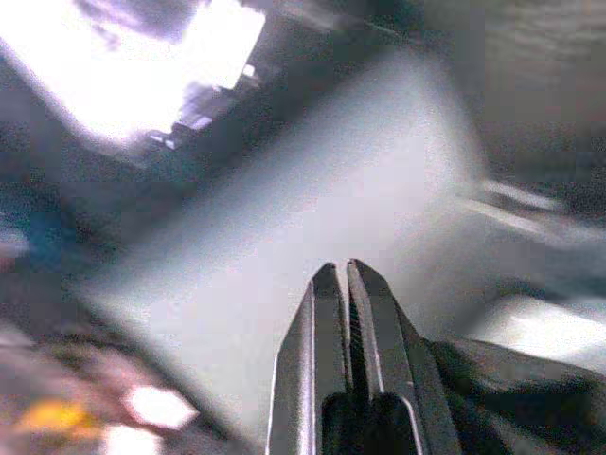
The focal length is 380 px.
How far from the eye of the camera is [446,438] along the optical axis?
0.198ft

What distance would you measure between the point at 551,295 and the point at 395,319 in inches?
12.86

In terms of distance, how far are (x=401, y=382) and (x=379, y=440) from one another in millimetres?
11

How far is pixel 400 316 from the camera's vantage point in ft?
0.273

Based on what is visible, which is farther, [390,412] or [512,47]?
[512,47]

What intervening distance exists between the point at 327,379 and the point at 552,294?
344 millimetres

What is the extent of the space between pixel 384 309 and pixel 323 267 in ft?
0.072

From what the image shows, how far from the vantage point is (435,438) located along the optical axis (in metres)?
0.060

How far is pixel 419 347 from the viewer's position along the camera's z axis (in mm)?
77

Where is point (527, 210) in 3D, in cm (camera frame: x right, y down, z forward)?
(21.5, -1.0, 36.6)

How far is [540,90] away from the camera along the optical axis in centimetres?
29.9

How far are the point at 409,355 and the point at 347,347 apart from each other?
0.012m

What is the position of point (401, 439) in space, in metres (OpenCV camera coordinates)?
(0.017, 0.037, 0.065)

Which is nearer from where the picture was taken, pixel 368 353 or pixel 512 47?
pixel 368 353

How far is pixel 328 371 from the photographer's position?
7.1 centimetres

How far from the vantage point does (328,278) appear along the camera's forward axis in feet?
0.307

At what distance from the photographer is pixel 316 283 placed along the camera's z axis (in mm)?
91

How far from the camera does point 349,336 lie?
79mm

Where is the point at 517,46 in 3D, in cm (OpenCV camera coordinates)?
(16.3, -13.3, 29.1)
